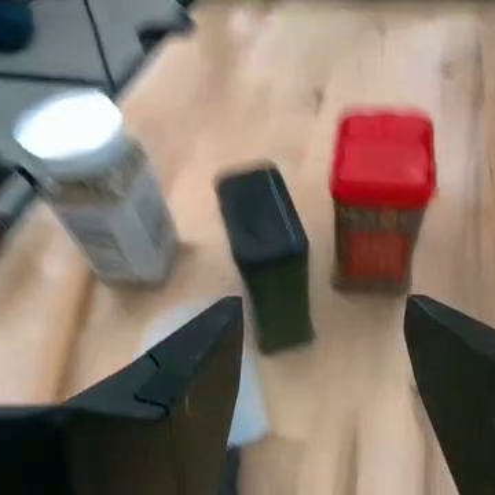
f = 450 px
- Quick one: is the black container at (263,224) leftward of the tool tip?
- Yep
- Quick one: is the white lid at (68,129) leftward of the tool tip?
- Yep
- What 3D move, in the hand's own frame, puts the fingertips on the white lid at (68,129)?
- You'd move 0.105 m left, 0.035 m up and 0.103 m forward.
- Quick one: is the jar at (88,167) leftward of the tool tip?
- Yep
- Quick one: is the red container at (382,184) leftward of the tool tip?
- Nope
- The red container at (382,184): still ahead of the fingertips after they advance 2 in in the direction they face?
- Yep
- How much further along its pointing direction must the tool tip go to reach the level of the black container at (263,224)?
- I'd say 0.057 m.
